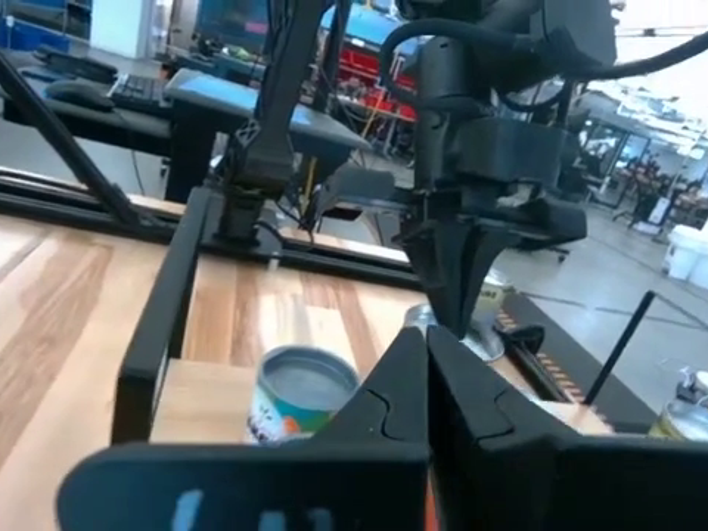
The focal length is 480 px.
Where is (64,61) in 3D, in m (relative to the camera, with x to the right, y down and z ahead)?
(-0.713, -0.503, 1.189)

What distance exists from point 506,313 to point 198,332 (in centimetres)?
45.2

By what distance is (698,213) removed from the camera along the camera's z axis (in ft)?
15.09

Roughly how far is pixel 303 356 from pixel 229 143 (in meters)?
0.43

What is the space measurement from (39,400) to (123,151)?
0.80 meters

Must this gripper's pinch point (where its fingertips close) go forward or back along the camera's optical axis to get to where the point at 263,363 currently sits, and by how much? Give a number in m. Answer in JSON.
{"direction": "forward", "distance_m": 0.193}

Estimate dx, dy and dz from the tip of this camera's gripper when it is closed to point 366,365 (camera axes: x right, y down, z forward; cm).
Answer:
(0.0, 9.2, 42.0)

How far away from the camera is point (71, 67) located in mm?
1193

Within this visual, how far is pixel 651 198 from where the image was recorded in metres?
4.75

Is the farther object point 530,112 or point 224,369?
point 224,369

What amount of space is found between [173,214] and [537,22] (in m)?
0.61

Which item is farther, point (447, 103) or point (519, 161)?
point (447, 103)

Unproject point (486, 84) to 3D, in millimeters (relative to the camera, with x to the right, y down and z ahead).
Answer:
(89, -121, 316)

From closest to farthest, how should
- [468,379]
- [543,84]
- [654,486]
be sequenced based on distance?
[654,486] < [468,379] < [543,84]

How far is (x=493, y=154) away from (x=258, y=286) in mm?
416

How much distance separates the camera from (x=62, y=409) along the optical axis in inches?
14.08

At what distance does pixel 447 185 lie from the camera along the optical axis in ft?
1.00

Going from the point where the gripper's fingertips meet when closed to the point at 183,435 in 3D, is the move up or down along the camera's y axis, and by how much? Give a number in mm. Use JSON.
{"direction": "down", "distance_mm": 90}

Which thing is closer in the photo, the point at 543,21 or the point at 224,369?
the point at 543,21

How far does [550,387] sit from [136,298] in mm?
491

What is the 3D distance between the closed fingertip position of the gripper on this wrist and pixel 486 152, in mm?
203

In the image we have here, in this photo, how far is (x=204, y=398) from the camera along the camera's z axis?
343 millimetres

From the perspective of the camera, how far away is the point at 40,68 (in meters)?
1.14

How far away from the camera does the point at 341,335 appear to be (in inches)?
22.47

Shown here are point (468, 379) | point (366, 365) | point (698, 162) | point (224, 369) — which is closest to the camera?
point (468, 379)

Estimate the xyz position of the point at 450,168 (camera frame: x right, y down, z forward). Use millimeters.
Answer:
(62, -62, 302)

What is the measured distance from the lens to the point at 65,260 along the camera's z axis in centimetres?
55.1
